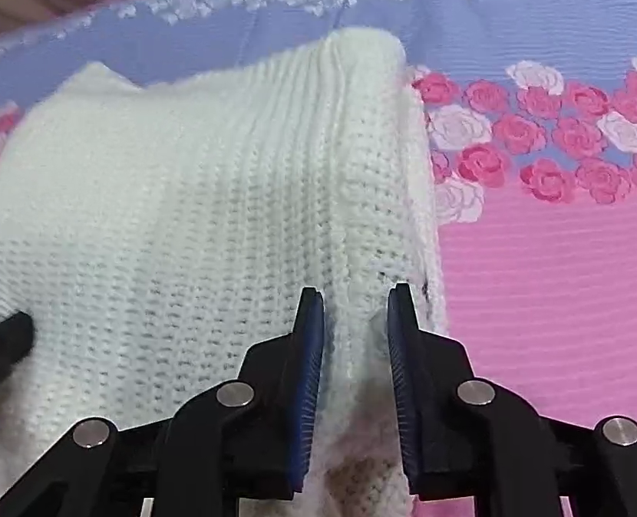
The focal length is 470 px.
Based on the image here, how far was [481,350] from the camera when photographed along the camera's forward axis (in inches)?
7.36

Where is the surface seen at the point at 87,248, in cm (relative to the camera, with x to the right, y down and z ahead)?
(-9.2, -0.1, 17.4)

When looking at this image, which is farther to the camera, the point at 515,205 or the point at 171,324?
the point at 515,205

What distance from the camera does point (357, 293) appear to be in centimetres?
13.7

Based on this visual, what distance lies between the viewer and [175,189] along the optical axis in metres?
0.184

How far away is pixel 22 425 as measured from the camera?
0.137 metres

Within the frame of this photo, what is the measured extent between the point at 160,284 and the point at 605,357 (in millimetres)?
179

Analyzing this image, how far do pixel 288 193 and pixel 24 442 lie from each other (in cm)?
13.2

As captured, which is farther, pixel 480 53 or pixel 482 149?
pixel 480 53

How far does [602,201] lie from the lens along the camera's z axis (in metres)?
0.220

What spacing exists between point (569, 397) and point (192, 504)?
16.0cm

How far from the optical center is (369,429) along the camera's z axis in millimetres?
122

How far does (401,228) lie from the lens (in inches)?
5.83

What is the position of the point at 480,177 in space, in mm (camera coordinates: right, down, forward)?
(87, -42, 241)

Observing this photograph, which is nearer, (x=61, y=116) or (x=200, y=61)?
(x=61, y=116)

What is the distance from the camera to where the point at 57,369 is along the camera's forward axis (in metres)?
0.154

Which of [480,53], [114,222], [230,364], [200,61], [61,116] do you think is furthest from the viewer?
[200,61]

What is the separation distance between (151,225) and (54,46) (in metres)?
0.395

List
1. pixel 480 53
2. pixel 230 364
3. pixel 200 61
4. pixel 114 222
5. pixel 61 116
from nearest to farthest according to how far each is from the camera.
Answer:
pixel 230 364 → pixel 114 222 → pixel 61 116 → pixel 480 53 → pixel 200 61

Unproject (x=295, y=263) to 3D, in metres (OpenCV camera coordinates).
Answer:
(-0.007, 0.002, 0.151)

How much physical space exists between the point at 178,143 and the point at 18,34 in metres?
0.496

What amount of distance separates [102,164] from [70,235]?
3.9 cm

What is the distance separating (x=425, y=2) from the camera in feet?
1.156
